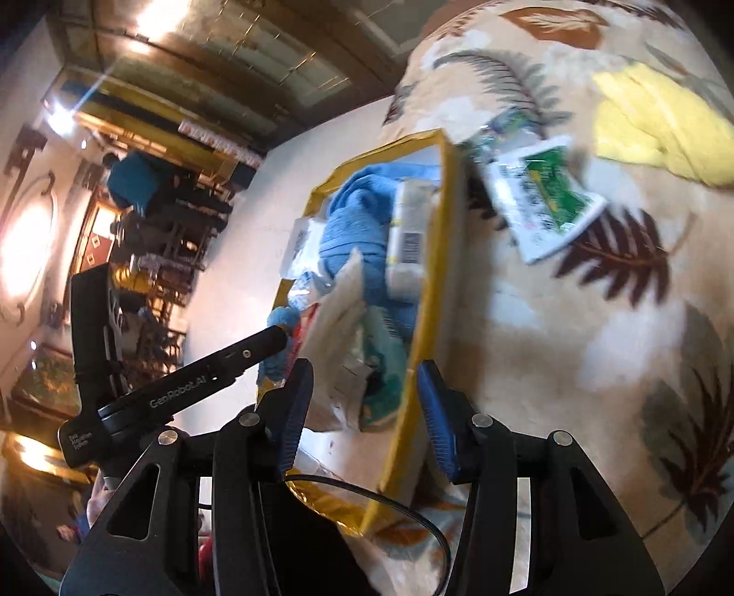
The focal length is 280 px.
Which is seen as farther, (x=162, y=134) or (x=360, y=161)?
(x=162, y=134)

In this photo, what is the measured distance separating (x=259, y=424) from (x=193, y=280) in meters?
3.284

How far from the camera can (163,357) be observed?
240.0 cm

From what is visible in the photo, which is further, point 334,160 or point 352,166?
point 334,160

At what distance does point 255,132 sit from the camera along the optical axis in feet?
6.402

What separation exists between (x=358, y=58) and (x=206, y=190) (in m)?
2.242

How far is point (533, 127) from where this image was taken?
0.156 metres

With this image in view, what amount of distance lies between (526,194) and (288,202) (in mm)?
1519

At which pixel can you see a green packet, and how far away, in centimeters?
[546, 202], 14.6 centimeters

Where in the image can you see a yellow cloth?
[661,124]

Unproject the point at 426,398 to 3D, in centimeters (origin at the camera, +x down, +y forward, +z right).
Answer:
(3.8, 10.2, 2.4)

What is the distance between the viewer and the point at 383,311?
0.195 m

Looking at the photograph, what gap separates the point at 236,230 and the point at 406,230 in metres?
2.241

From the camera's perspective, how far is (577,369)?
12.1 centimetres

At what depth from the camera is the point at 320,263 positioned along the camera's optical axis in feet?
0.747

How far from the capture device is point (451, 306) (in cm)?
17.1

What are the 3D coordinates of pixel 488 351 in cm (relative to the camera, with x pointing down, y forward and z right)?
(3.3, 16.4, 7.8)

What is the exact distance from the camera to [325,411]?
0.178 meters

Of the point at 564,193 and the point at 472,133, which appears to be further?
the point at 472,133
